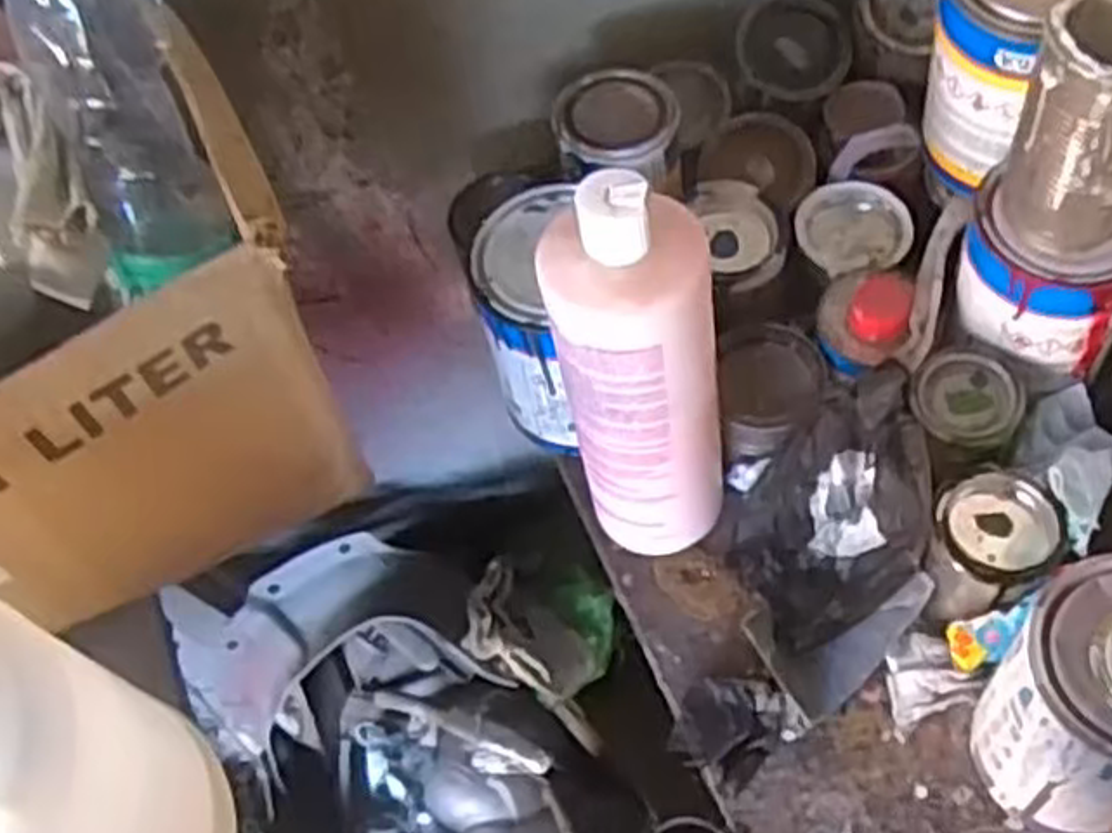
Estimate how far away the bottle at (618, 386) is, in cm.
58.4
